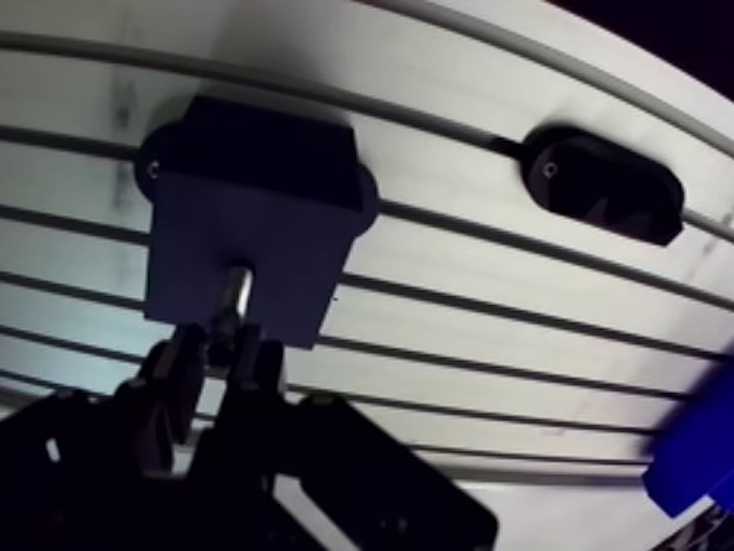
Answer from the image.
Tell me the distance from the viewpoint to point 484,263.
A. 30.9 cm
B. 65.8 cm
A
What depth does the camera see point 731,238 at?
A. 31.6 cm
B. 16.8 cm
A
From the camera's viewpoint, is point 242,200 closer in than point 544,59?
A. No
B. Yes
B
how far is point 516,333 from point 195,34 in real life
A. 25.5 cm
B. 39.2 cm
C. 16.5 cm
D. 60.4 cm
A
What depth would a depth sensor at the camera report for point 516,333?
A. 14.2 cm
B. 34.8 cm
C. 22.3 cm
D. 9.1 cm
B
